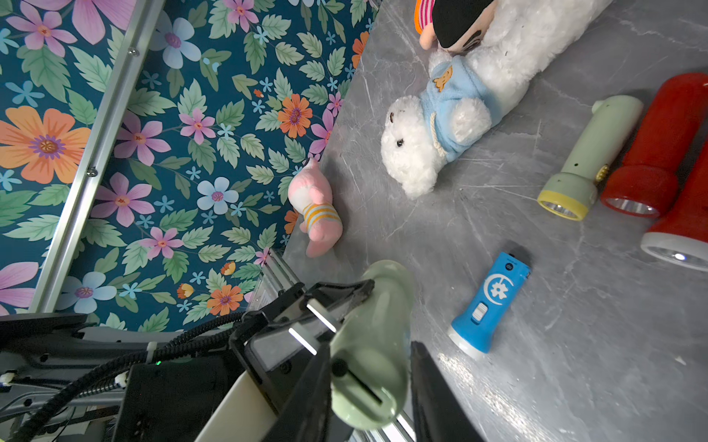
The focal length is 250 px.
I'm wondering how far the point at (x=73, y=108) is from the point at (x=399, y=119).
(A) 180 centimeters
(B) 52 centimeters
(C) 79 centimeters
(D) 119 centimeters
B
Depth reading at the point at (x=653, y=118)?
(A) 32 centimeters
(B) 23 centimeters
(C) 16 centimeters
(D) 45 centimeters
B
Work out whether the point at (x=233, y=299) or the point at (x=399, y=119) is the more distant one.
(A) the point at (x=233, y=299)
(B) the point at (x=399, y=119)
A
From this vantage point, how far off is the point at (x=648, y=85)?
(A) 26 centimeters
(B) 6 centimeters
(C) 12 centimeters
A
